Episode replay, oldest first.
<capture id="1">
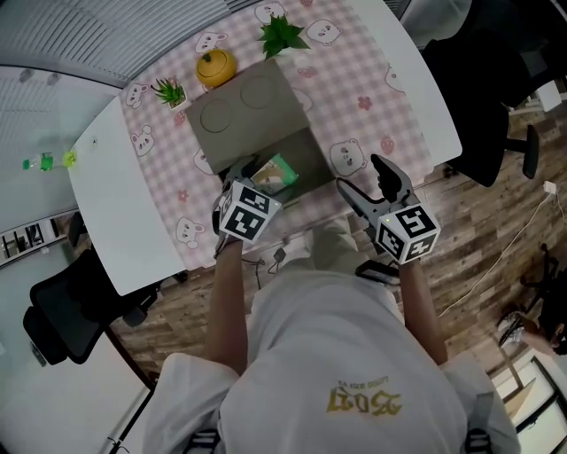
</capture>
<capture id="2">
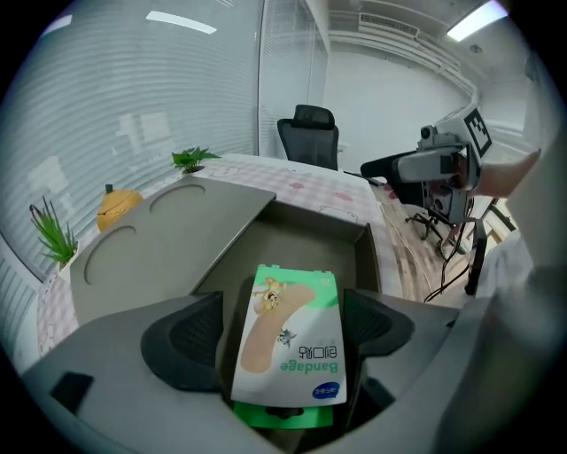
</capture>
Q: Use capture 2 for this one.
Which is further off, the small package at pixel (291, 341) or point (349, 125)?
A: point (349, 125)
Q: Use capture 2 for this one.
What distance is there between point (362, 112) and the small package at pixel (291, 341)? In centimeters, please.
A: 302.5 cm
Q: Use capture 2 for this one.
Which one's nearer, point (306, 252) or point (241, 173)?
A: point (306, 252)
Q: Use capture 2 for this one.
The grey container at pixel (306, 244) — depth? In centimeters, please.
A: 16.8 cm
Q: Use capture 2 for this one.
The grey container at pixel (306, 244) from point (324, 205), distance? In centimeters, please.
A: 11.8 cm
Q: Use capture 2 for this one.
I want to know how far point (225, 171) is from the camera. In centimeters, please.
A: 36.0 cm
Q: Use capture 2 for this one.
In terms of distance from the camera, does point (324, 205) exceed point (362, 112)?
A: no
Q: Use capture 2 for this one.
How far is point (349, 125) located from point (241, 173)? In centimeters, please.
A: 267.4 cm
